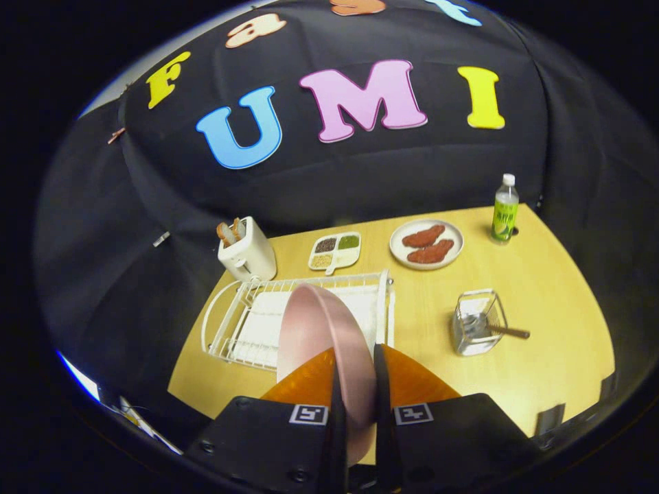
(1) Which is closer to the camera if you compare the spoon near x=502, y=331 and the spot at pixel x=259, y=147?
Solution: spoon near x=502, y=331
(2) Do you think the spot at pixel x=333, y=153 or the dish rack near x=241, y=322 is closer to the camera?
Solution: dish rack near x=241, y=322
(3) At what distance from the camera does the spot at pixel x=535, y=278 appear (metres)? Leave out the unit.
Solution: 0.350
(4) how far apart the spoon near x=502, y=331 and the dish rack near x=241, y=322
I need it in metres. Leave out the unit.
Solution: 0.587
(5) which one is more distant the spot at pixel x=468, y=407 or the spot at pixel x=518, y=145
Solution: spot at pixel x=518, y=145
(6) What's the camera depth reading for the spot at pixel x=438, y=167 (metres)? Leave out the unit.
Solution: 0.653
